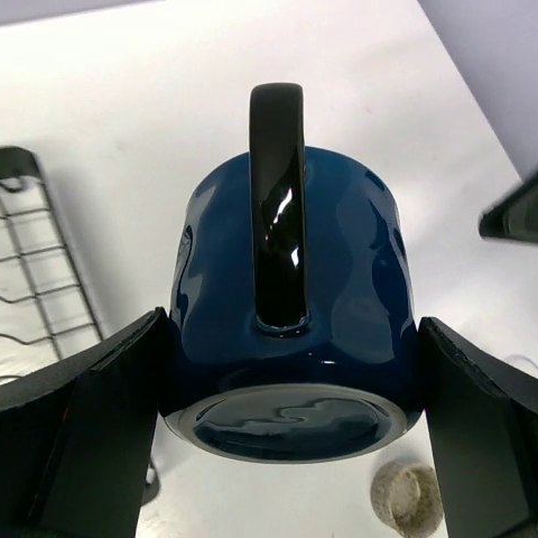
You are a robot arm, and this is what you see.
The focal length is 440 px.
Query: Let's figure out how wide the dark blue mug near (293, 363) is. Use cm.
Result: about 7.2 centimeters
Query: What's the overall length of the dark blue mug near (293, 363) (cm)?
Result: about 10.6 centimeters
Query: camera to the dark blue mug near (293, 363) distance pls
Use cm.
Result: about 10.5 centimeters
